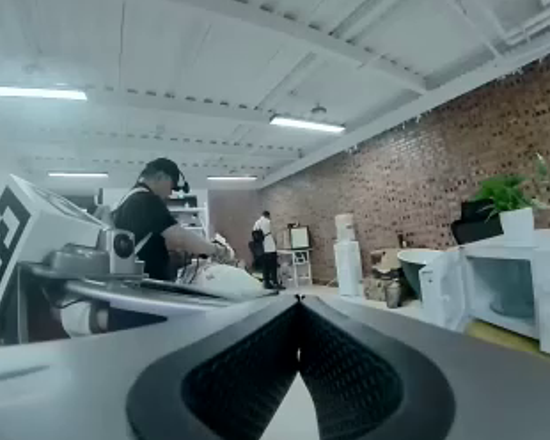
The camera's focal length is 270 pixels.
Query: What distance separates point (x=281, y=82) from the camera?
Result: About 3.0 meters.
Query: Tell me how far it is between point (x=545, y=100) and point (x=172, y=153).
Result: About 5.4 meters.
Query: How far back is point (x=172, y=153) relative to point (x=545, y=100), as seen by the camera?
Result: About 2.9 meters.
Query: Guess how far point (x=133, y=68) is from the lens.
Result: About 2.5 meters.
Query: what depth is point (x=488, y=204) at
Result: About 1.7 meters.
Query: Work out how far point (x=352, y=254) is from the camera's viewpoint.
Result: About 4.1 meters.
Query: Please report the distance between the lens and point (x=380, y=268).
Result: About 3.6 meters.
